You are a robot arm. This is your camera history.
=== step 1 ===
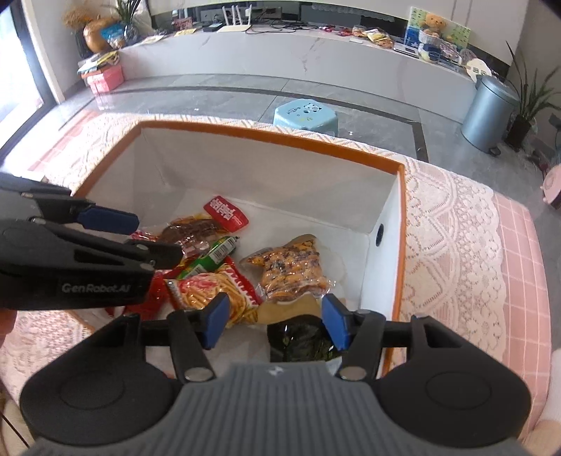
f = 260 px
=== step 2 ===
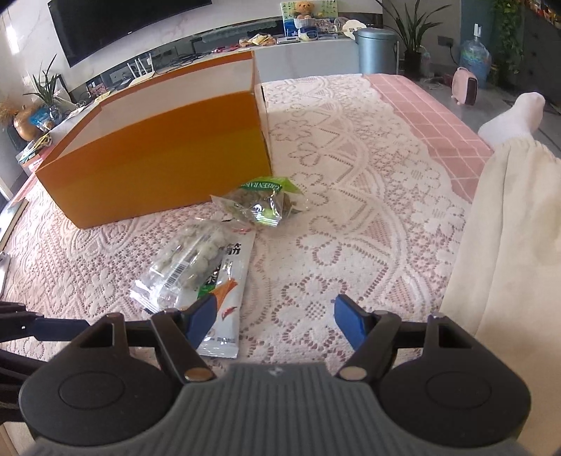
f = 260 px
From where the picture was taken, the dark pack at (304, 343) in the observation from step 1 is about 0.170 m away.
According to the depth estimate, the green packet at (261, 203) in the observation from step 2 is 0.210 m from the camera.
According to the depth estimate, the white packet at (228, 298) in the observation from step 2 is 0.196 m from the camera.
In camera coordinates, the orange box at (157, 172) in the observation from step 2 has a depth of 0.245 m.
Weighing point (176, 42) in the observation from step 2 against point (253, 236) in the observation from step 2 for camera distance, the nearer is point (253, 236) in the observation from step 2.
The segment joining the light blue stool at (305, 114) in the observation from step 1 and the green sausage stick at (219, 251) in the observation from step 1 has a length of 0.786 m.
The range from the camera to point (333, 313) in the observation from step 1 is 0.107 m.
